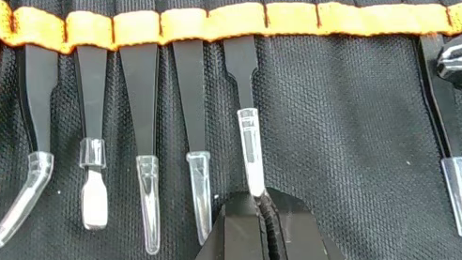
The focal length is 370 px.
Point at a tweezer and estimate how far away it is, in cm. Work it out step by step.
Position in the image: (139, 58)
Endpoints: (138, 45), (155, 253)
Apparent span = √((155 − 138)² + (253 − 45)²) = 209 px
Actual span ≈ 5.9 cm
Distance from the camera = focal length × actual span ÷ apparent span = 370 × 5.9 ÷ 209 = 10.4 cm
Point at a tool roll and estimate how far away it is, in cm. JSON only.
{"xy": [337, 13], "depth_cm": 11.6}
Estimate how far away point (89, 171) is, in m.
0.098
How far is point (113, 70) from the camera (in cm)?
10.6
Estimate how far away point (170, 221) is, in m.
0.100
